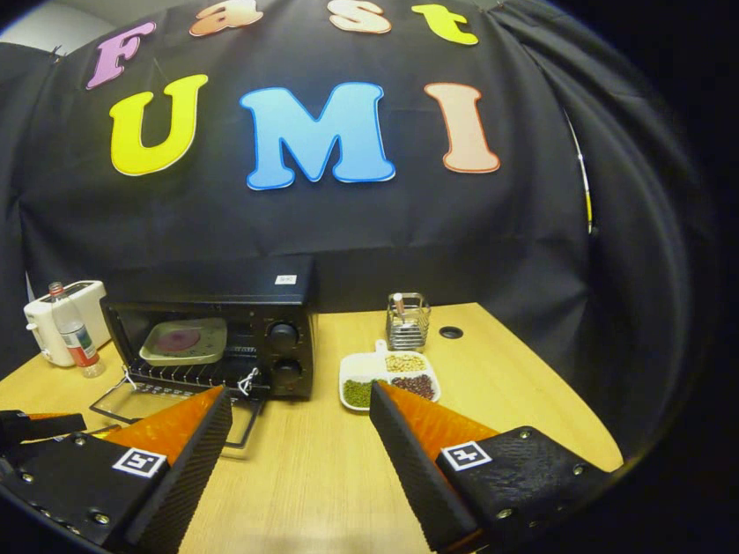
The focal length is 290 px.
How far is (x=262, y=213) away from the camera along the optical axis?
582 mm

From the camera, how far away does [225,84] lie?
0.477 meters

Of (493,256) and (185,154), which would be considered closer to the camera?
(185,154)

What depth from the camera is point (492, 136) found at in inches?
24.07

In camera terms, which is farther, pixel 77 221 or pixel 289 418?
pixel 77 221

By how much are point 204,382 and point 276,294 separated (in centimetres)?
18.6

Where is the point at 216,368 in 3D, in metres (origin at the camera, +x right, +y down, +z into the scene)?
(-0.229, 0.166, 0.370)

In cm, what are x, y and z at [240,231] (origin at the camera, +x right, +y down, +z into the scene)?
(-28.9, -12.0, 58.7)

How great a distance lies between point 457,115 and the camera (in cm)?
58.7

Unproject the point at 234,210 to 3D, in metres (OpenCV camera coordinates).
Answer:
(-0.299, -0.173, 0.571)

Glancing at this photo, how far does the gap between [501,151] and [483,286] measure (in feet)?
1.335

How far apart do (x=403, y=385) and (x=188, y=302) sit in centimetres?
34.8

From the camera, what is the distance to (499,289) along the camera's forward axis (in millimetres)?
721

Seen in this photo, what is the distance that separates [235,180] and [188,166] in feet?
0.446

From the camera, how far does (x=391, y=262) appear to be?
65.8 cm

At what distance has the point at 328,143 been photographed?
0.557 meters

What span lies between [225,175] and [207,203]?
0.280 ft

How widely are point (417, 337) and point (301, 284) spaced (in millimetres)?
254

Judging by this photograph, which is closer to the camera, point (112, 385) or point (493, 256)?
point (112, 385)

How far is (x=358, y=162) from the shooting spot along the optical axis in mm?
579

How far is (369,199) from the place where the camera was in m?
0.608
